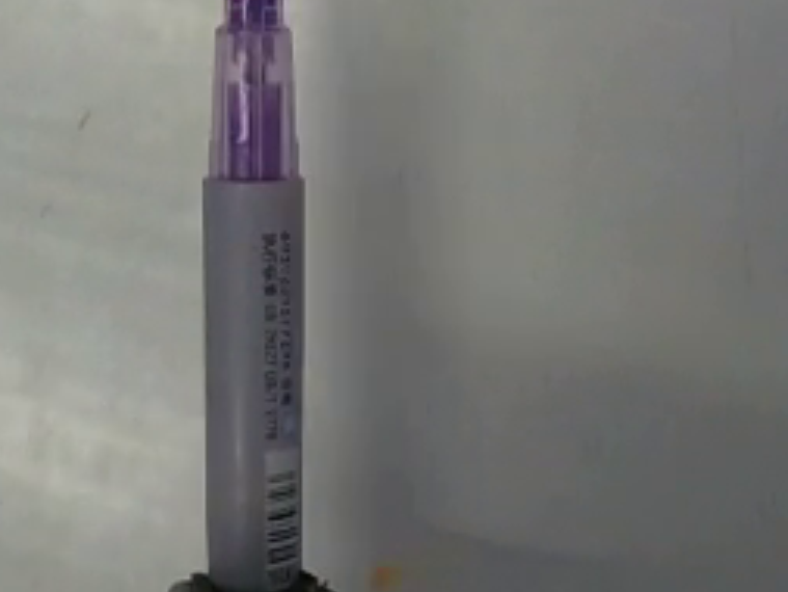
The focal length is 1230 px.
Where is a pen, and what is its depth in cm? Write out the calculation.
Position in the image: (253, 194)
Edge pixels: (207, 364), (300, 364)
Apparent span = 300 - 207 = 93 px
Real span: about 1.0 cm
Depth = focal length * real span / apparent span = 1230 * 1.0 / 93 = 13.2 cm
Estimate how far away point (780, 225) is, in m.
0.149
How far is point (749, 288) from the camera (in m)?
0.152
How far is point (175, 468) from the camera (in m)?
0.169
